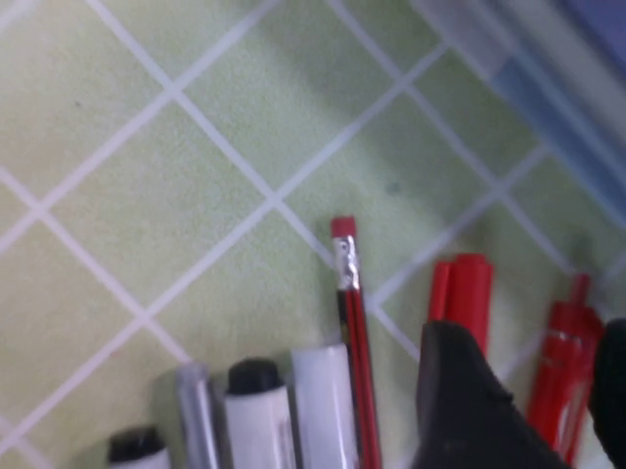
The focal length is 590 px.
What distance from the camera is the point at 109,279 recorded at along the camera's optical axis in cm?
15.7

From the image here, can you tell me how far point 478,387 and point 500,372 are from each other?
84mm

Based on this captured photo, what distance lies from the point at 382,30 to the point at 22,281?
0.12 m

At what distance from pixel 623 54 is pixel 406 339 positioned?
0.09 metres

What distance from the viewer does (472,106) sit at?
0.523 feet

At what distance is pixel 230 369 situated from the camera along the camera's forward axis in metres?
0.15

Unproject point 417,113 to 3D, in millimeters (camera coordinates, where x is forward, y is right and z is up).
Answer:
(159, 29, 35)

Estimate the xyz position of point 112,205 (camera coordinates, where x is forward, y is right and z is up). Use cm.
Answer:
(15.6, -5.1, 1.0)

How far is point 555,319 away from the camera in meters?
0.16

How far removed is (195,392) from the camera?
15.6 centimetres

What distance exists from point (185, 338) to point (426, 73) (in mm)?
96

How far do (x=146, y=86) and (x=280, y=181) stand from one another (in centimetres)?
4.2

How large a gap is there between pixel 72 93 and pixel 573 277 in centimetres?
14.1

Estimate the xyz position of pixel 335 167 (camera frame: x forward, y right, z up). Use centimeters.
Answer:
(15.9, 0.7, 2.0)

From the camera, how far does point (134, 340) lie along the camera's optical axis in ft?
0.52

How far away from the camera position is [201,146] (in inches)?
6.15

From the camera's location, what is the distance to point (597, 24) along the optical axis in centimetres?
10.7

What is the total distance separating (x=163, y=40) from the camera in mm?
153
